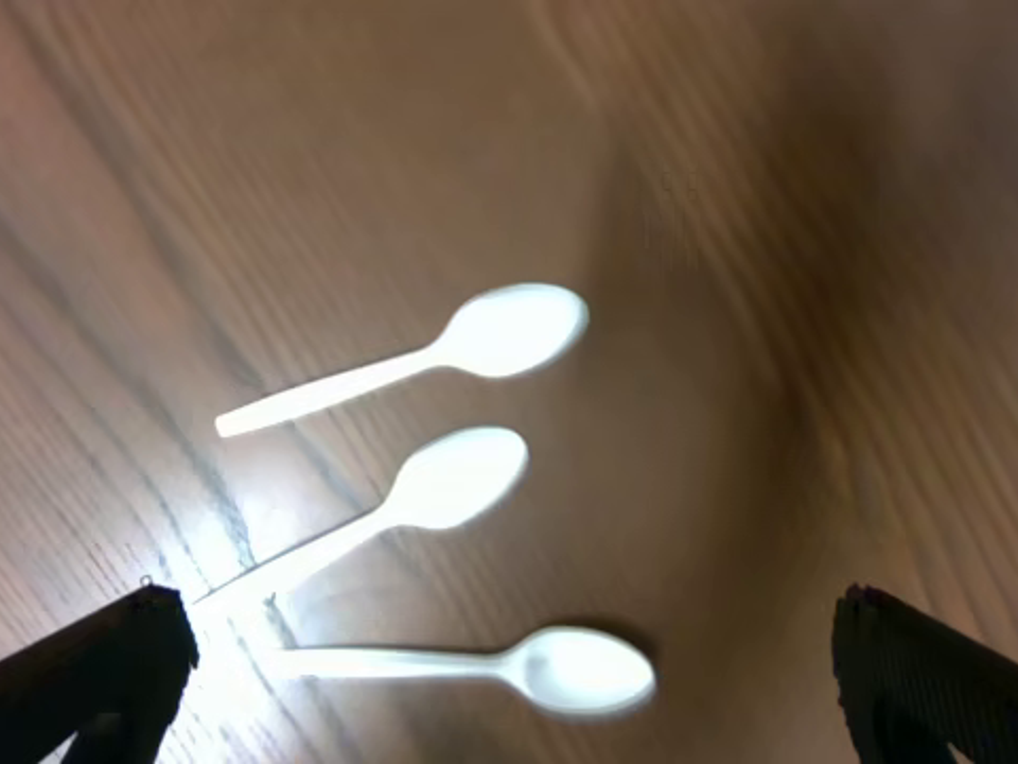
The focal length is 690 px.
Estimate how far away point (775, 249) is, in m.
0.312
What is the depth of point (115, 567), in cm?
30.3
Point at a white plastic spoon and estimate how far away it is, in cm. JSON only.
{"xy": [571, 667], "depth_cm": 31.0}
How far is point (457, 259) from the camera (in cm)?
30.5
